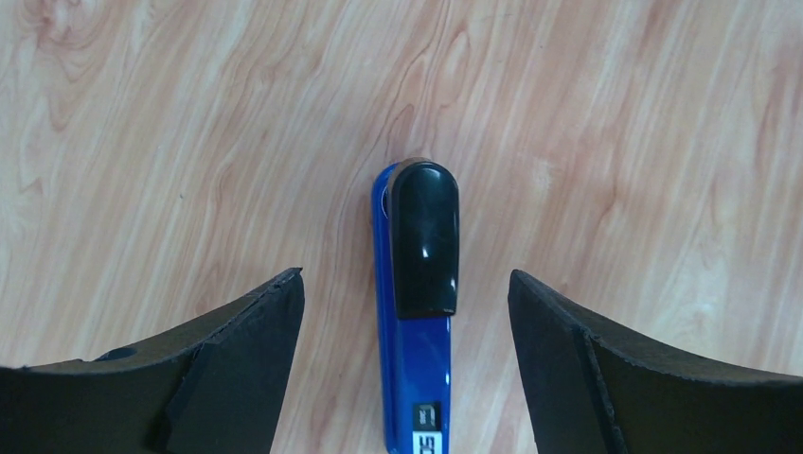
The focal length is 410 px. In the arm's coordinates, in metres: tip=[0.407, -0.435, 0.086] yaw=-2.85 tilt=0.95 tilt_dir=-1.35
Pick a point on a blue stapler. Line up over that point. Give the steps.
Blue stapler: pixel (414, 198)
Spot straight below the gripper: (401, 276)
Gap right in the image ≈ 0.004 m
Gap up in the image ≈ 0.031 m
Image right, in the arm's axes = (cos(yaw), sin(yaw)) = (cos(-2.85), sin(-2.85)) = (-0.958, -0.287)
Image up, in the arm's axes = (-sin(yaw), cos(yaw)) = (0.287, -0.958)
Move = gap right × image right + gap up × image up = 0.004 × (-0.958, -0.287) + 0.031 × (0.287, -0.958) = (0.005, -0.031) m
Target = tip + move = (0.407, -0.435) + (0.005, -0.031) = (0.412, -0.466) m
Length of the move = √(0.005² + (-0.031)²) = 0.031 m
Lined up already (within 0.02 m)? 0.031 ≥ 0.02, so no
